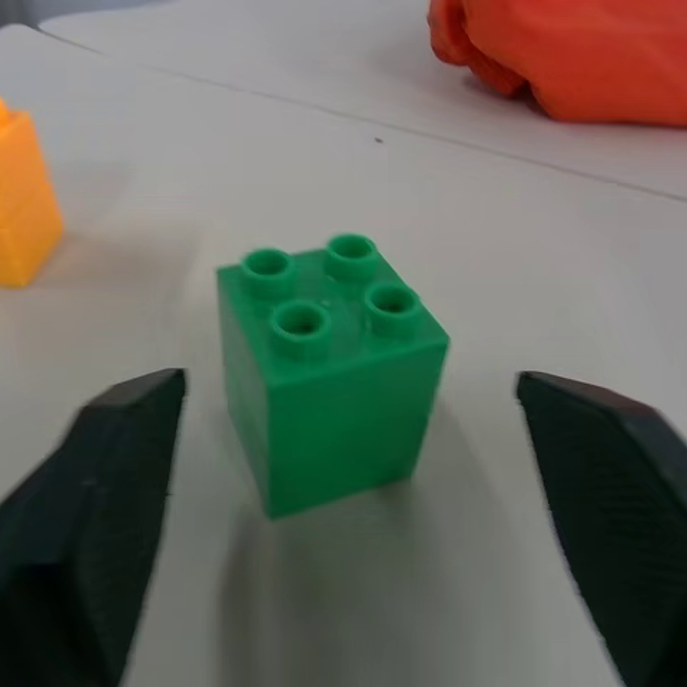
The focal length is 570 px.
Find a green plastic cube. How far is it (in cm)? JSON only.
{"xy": [332, 364], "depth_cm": 9.0}
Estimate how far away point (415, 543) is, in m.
0.106
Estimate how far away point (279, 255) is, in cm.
10.6
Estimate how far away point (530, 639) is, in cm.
9.1
